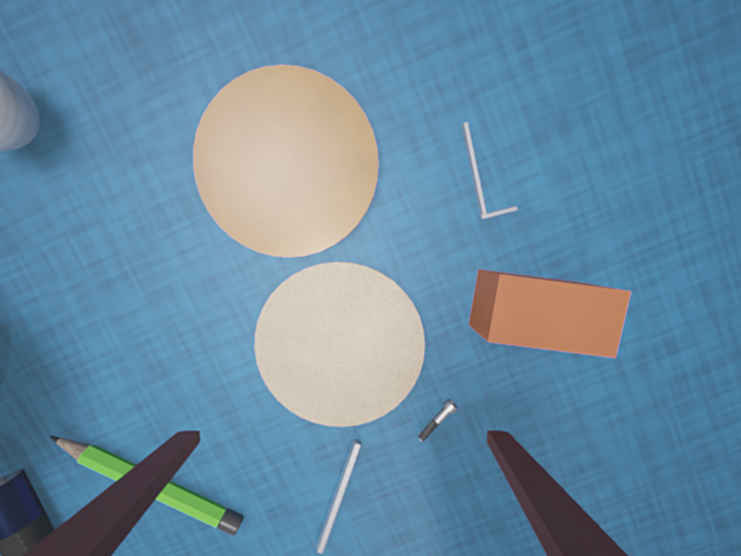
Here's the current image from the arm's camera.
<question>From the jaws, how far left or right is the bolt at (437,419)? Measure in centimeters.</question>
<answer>4.9 cm right</answer>
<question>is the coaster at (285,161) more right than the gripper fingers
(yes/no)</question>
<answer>no</answer>
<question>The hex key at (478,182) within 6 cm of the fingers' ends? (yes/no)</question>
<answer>no</answer>
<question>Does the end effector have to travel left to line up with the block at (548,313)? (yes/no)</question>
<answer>no</answer>
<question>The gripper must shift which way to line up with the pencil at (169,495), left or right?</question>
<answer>left</answer>
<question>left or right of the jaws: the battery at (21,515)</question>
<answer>left</answer>
